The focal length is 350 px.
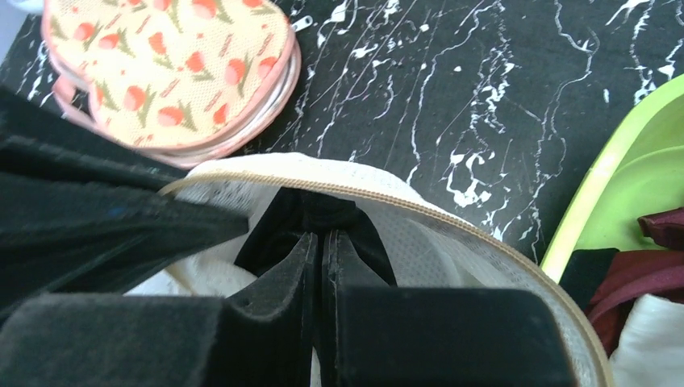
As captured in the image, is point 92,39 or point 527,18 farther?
point 92,39

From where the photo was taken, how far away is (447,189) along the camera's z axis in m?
0.253

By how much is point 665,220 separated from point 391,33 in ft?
0.752

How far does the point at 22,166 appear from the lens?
7.6 cm

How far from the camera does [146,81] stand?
12.52 inches

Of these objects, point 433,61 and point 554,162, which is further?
point 433,61

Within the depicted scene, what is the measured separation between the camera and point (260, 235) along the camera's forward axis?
5.72 inches

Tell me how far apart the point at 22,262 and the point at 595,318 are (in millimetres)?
214

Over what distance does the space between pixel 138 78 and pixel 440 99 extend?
27.0cm

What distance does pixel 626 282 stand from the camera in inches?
6.49

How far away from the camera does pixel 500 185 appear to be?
0.243 m

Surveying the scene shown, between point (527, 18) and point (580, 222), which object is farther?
point (527, 18)

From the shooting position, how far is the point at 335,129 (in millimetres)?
288

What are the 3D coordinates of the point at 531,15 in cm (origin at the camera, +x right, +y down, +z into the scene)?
(14.5, -13.9, 26.5)

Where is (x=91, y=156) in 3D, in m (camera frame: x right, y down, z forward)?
(-0.064, -0.010, 0.088)

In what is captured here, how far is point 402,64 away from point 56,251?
10.37 inches

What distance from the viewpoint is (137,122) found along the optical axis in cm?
30.0

